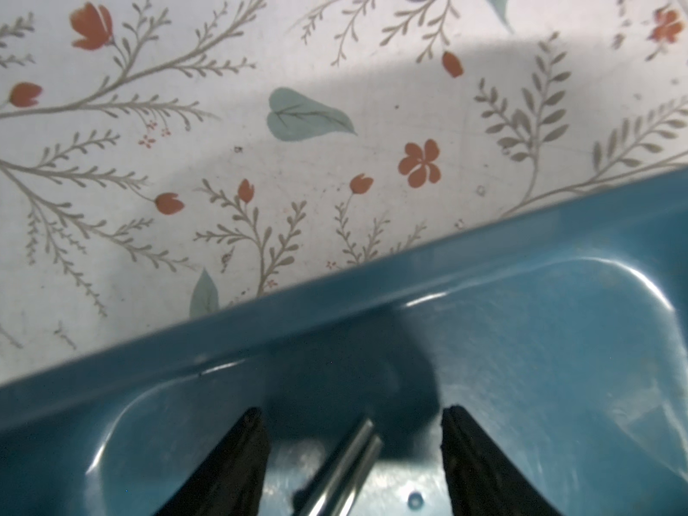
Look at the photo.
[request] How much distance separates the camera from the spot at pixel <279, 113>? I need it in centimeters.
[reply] Its depth is about 10.4cm.
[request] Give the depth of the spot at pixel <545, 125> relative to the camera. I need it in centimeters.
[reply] Its depth is about 10.5cm.
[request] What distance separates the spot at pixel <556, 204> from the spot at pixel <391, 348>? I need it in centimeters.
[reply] approx 7.8cm
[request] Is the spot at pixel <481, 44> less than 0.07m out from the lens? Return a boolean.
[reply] false
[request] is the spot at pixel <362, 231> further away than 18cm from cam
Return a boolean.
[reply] false
